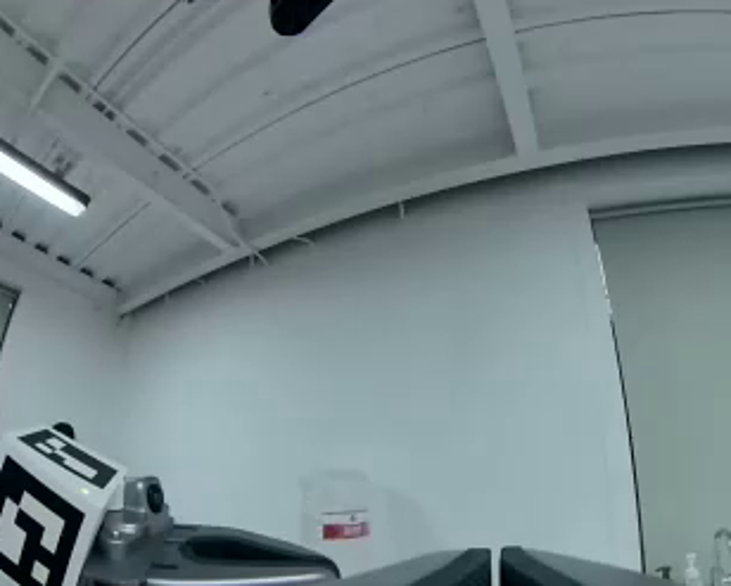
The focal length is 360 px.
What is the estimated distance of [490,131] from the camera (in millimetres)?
1603

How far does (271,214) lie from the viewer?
2298 millimetres

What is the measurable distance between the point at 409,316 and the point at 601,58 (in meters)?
1.369

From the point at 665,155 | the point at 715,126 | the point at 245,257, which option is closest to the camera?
the point at 715,126

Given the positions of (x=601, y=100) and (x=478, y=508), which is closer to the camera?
(x=478, y=508)

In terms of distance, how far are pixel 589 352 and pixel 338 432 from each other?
1144 millimetres

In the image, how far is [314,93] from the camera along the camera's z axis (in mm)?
1607

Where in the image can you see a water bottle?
(340,525)

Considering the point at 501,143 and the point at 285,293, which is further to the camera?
the point at 285,293

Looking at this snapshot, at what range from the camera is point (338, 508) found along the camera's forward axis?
3.810ft

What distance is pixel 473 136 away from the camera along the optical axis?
64.91 inches

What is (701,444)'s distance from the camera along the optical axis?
83.7 centimetres

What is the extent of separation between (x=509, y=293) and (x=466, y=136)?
79.0 centimetres

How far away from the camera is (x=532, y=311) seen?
4.392 ft

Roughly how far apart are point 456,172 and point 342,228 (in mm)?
787

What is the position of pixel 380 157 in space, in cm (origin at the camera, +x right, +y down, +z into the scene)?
(5.6, -67.9, 186.0)

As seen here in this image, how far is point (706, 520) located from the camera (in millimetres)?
702

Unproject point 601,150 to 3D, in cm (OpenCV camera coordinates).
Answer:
(96.2, -67.9, 134.1)
